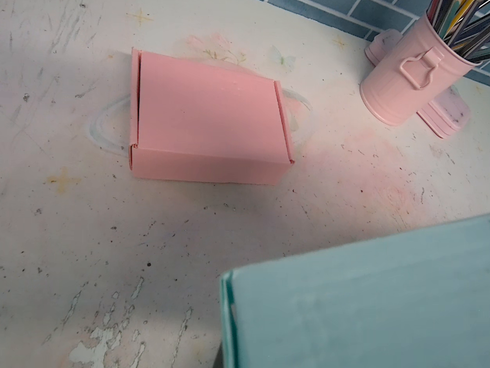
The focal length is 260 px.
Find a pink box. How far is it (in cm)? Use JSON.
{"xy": [209, 128], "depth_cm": 24.3}
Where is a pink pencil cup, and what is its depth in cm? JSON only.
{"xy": [421, 67], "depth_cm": 34.1}
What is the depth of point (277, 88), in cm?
29.8
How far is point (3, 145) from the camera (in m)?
0.219
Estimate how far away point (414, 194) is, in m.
0.376
